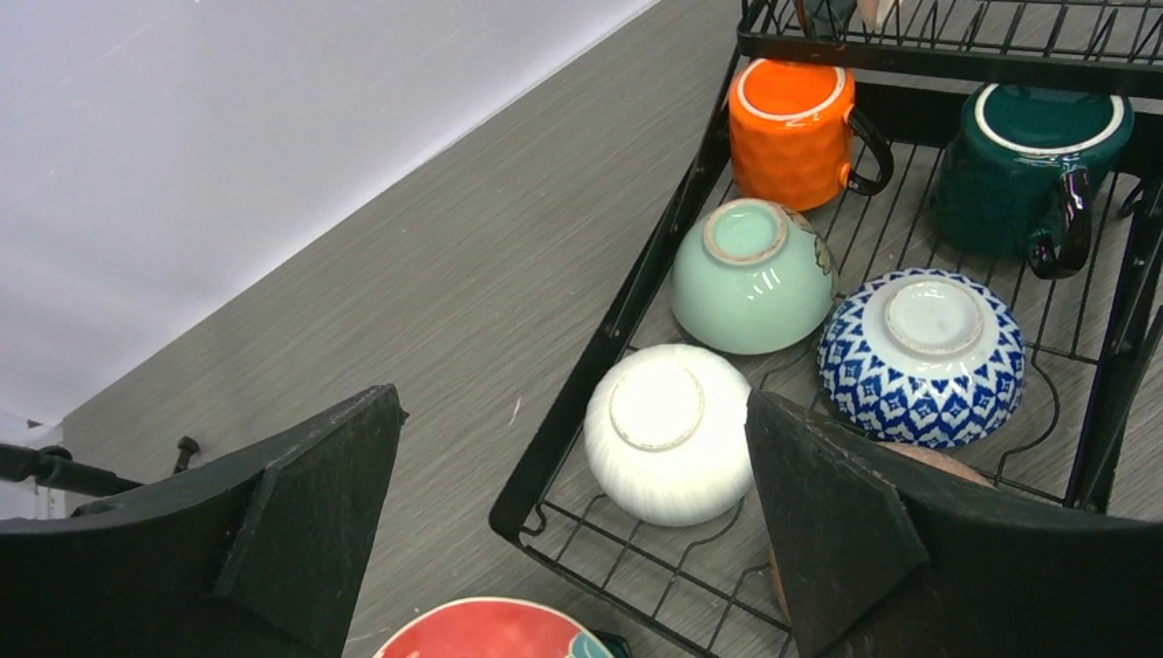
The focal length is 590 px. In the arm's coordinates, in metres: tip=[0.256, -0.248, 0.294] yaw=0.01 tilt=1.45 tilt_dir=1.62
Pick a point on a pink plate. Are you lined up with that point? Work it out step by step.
Pink plate: pixel (477, 627)
Spot straight below the gripper: (699, 584)
Error right in the image ~ -0.139 m
Error up in the image ~ -0.022 m
Image right, in the arm's axes = (cos(yaw), sin(yaw)) = (cos(0.01), sin(0.01)) = (1.000, 0.010)
Image up, in the arm's axes = (-sin(yaw), cos(yaw)) = (-0.010, 1.000)
Move = error right * image right + error up * image up = -0.139 * (1.000, 0.010) + (-0.022) * (-0.010, 1.000) = (-0.139, -0.023) m
New position = tip + move = (0.256, -0.248) + (-0.139, -0.023) = (0.117, -0.271) m
Length of the move = sqrt((-0.139)**2 + (-0.023)**2) = 0.141 m
Lined up (within 0.02 m)? 0.141 >= 0.02, so no
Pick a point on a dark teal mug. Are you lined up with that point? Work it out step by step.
Dark teal mug: pixel (1032, 154)
Spot straight below the gripper: (699, 584)
Error right in the image ~ 0.218 m
Error up in the image ~ 0.189 m
Image right, in the arm's axes = (cos(yaw), sin(yaw)) = (cos(0.01), sin(0.01)) = (1.000, 0.010)
Image up, in the arm's axes = (-sin(yaw), cos(yaw)) = (-0.010, 1.000)
Move = error right * image right + error up * image up = 0.218 * (1.000, 0.010) + 0.189 * (-0.010, 1.000) = (0.216, 0.191) m
New position = tip + move = (0.256, -0.248) + (0.216, 0.191) = (0.472, -0.057) m
Length of the move = sqrt(0.216**2 + 0.191**2) = 0.288 m
Lined up (within 0.02 m)? 0.288 >= 0.02, so no
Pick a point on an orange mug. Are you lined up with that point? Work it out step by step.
Orange mug: pixel (797, 117)
Spot straight below the gripper: (699, 584)
Error right in the image ~ 0.108 m
Error up in the image ~ 0.259 m
Image right, in the arm's axes = (cos(yaw), sin(yaw)) = (cos(0.01), sin(0.01)) = (1.000, 0.010)
Image up, in the arm's axes = (-sin(yaw), cos(yaw)) = (-0.010, 1.000)
Move = error right * image right + error up * image up = 0.108 * (1.000, 0.010) + 0.259 * (-0.010, 1.000) = (0.105, 0.260) m
New position = tip + move = (0.256, -0.248) + (0.105, 0.260) = (0.361, 0.012) m
Length of the move = sqrt(0.105**2 + 0.260**2) = 0.280 m
Lined up (within 0.02 m)? 0.280 >= 0.02, so no
